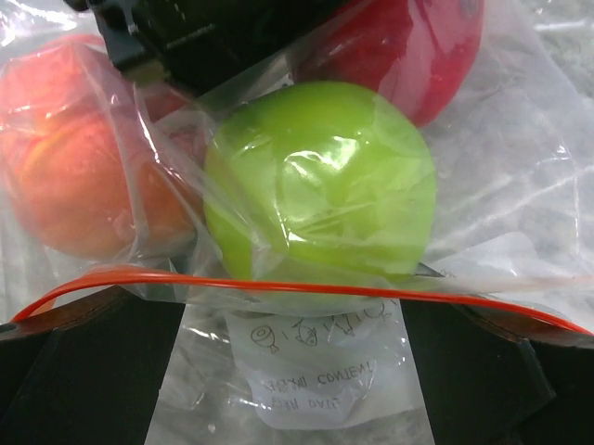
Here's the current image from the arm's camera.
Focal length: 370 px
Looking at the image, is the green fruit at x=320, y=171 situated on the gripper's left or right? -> Looks like right.
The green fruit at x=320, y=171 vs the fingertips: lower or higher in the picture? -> In the picture, the green fruit at x=320, y=171 appears higher than the fingertips.
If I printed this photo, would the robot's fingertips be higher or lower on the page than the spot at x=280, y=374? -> In the photo, the robot's fingertips appear higher than the spot at x=280, y=374.
